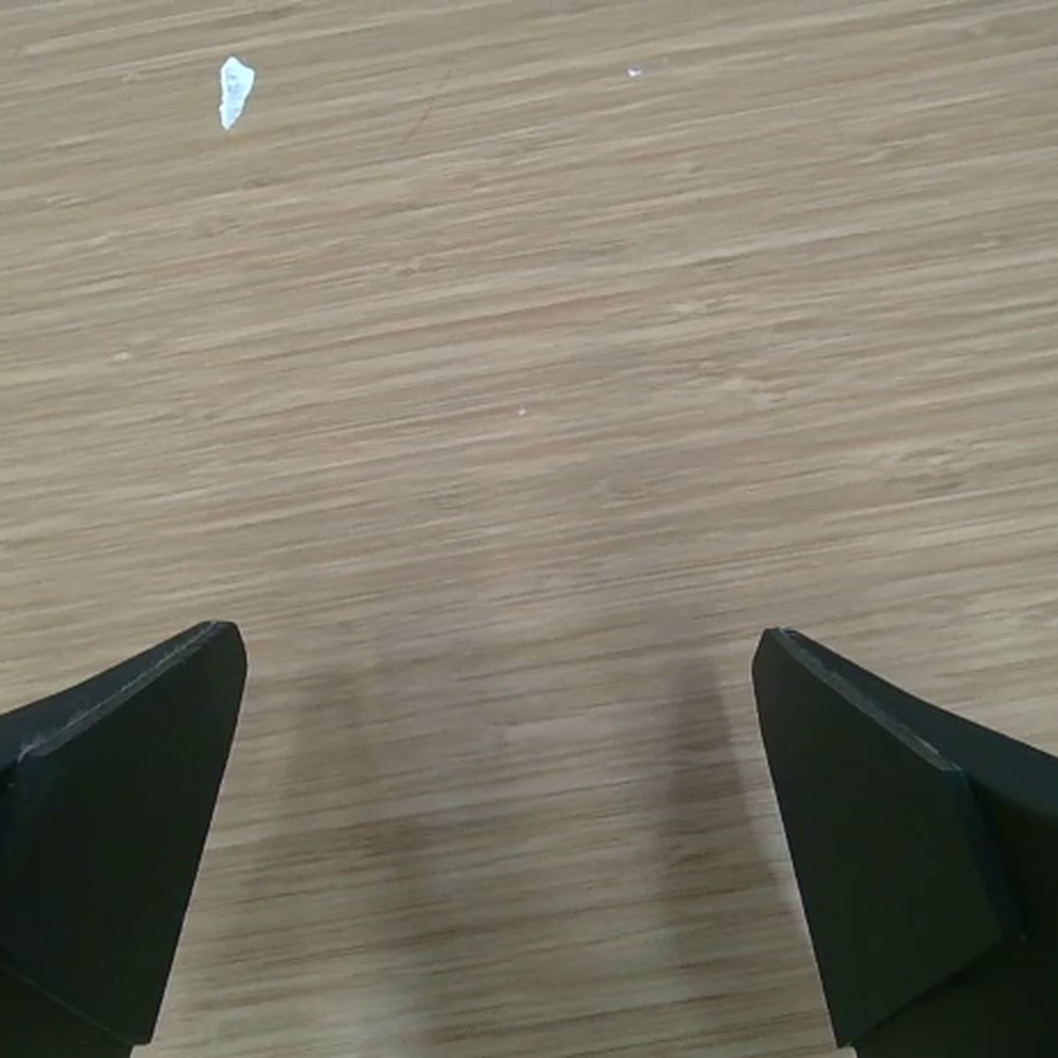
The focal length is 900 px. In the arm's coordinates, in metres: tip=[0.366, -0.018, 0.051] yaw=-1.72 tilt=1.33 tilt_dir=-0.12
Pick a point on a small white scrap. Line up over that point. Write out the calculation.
Small white scrap: at (236, 78)
Spot straight below the gripper: (508, 714)
Gap right in the image ≈ -0.082 m
Gap up in the image ≈ 0.190 m
Image right, in the arm's axes = (cos(yaw), sin(yaw)) = (cos(-1.72), sin(-1.72)) = (-0.149, -0.989)
Image up, in the arm's axes = (-sin(yaw), cos(yaw)) = (0.989, -0.149)
Move = gap right × image right + gap up × image up = -0.082 × (-0.149, -0.989) + 0.190 × (0.989, -0.149) = (0.200, 0.053) m
Target = tip + move = (0.366, -0.018) + (0.200, 0.053) = (0.566, 0.035) m
Length of the move = √(0.200² + 0.053²) = 0.207 m
Lined up before moving (within 0.02 m)? 0.207 ≥ 0.02, so no
